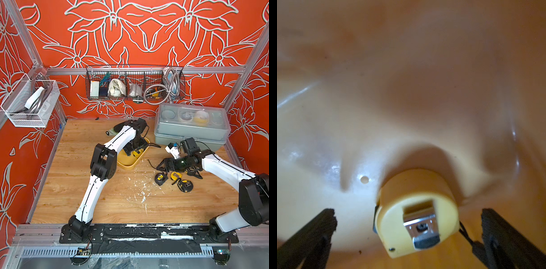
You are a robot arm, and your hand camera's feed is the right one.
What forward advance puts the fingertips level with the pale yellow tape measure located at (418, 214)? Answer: 0.2 in more.
